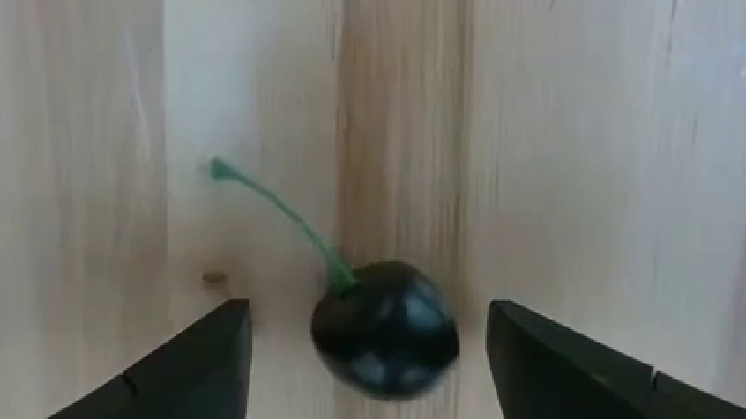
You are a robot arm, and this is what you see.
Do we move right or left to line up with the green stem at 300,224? left
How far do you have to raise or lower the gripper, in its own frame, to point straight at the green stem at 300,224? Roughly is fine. 0.02 m up
